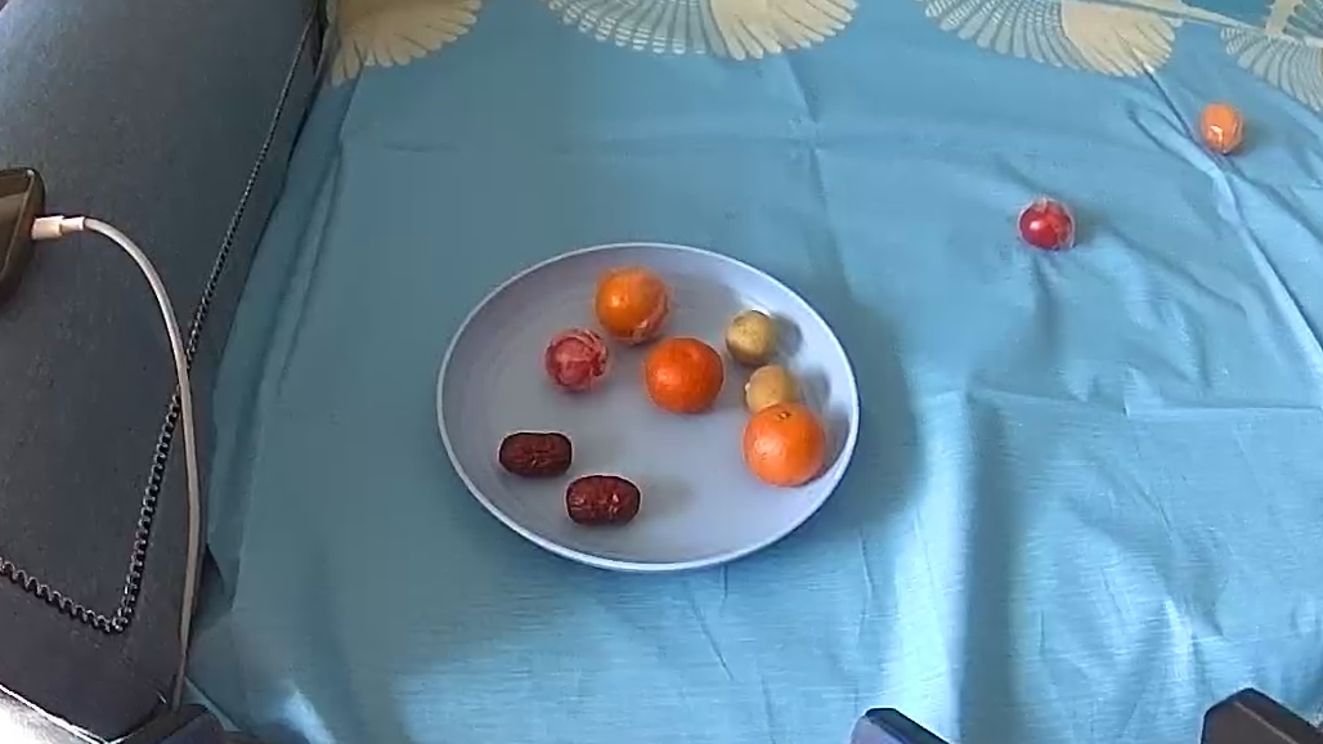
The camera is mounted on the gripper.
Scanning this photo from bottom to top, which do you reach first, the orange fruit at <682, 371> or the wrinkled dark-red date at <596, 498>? the wrinkled dark-red date
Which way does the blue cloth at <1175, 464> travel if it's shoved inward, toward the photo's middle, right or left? left
